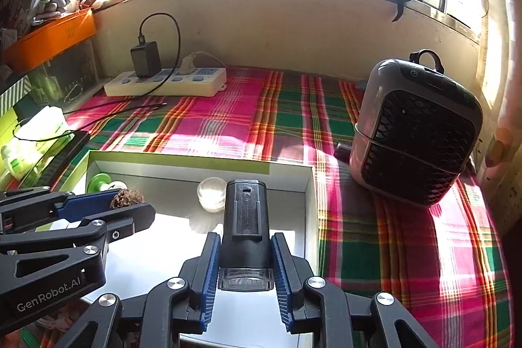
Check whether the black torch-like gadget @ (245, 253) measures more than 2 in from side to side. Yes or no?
No
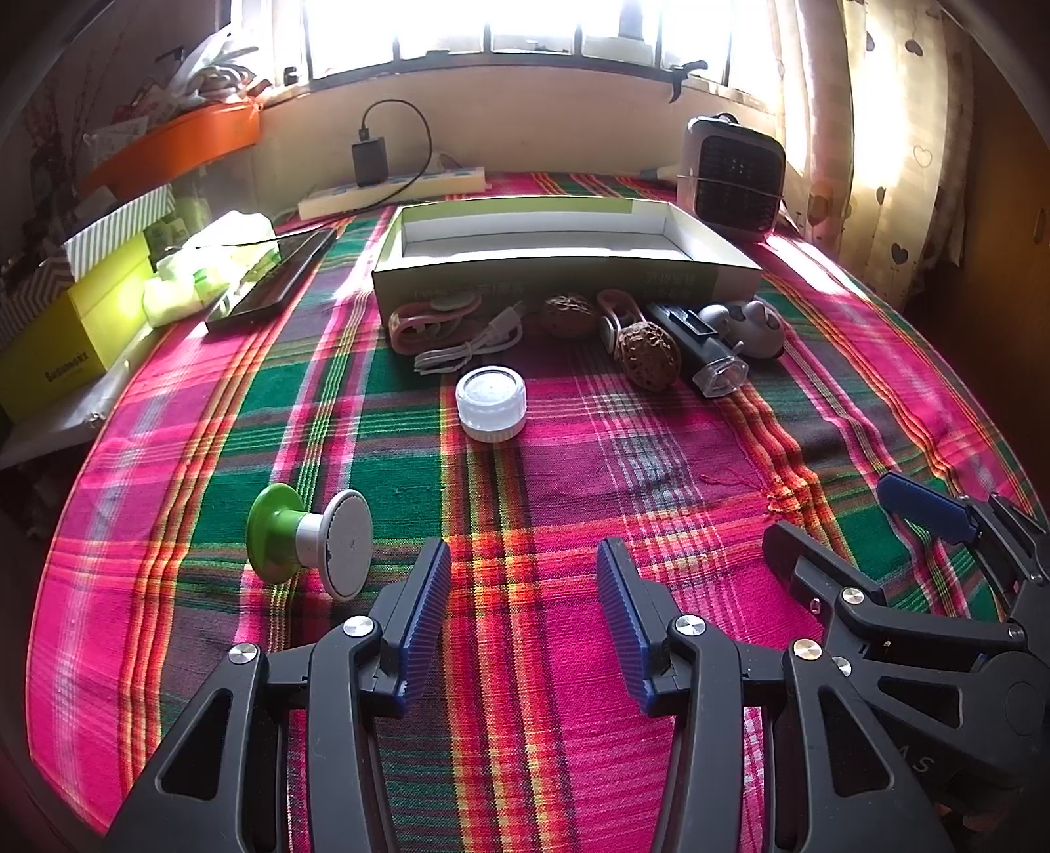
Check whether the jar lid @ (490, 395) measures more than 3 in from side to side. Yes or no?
No
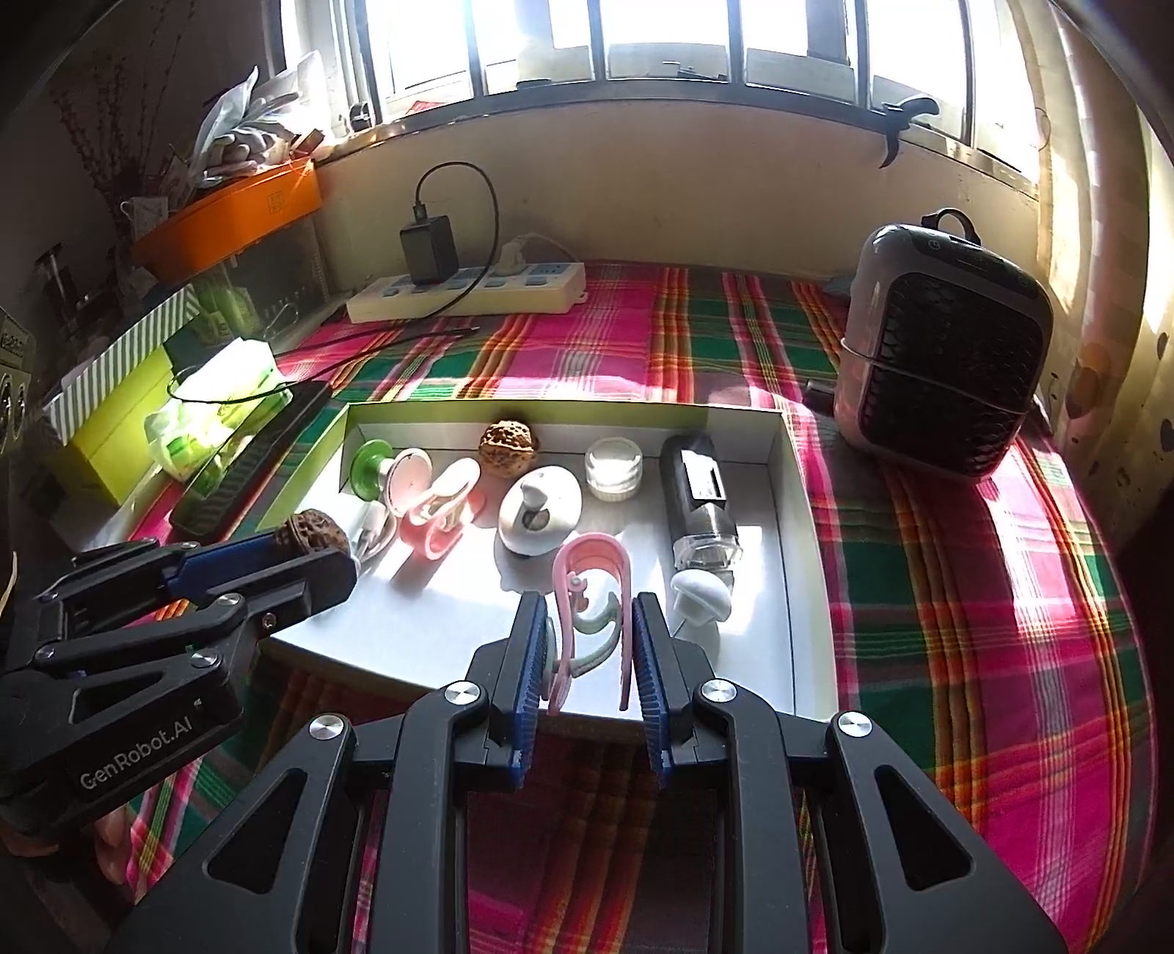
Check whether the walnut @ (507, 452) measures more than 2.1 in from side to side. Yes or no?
No
